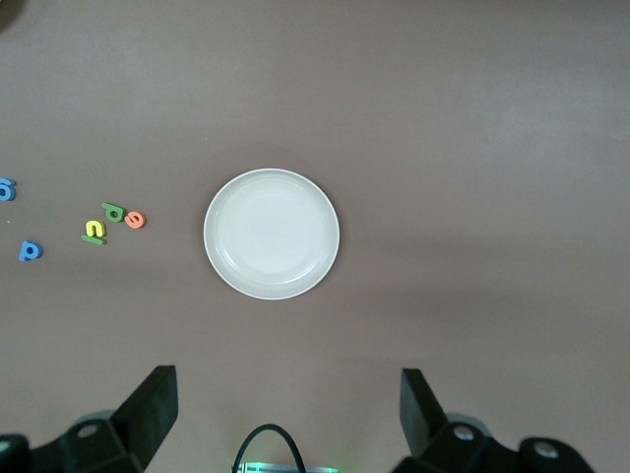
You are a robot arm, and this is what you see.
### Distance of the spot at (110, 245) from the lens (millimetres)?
583 millimetres.

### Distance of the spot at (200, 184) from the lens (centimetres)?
56.4 centimetres.

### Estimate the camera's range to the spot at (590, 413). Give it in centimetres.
67.2 centimetres.

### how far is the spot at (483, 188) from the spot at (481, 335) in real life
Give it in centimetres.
24.5 centimetres.

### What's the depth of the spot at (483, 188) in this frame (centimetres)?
57.4 centimetres.

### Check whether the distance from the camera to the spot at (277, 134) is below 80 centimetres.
Yes.

